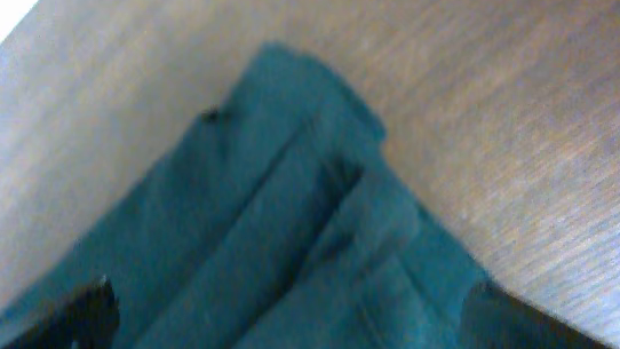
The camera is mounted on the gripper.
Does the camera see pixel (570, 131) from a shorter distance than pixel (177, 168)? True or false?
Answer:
true
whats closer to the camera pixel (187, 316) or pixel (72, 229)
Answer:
pixel (187, 316)
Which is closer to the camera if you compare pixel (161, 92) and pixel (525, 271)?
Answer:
pixel (525, 271)
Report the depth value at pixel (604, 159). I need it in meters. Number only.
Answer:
0.147
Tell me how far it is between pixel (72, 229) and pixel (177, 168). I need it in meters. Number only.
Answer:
0.094
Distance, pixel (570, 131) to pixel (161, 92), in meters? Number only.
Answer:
0.215
